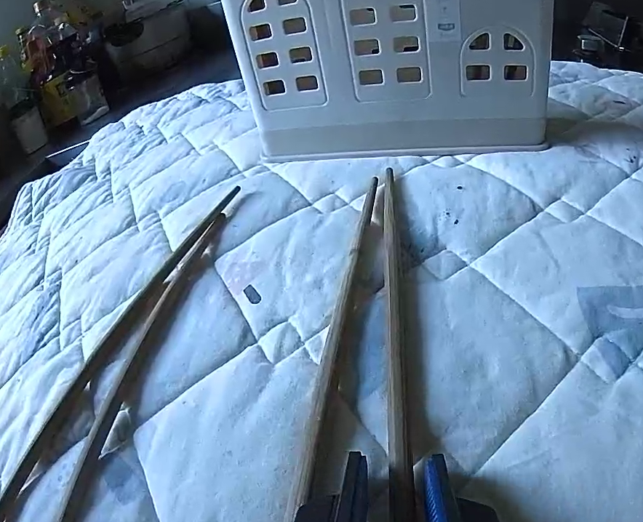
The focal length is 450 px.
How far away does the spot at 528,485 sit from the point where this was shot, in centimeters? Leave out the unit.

10.6

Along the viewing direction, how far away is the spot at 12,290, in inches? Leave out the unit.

10.9

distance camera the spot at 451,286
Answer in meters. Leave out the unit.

0.175

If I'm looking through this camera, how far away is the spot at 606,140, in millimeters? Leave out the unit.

257

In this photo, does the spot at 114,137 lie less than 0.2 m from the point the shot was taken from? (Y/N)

N.

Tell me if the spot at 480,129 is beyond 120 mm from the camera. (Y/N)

Y.

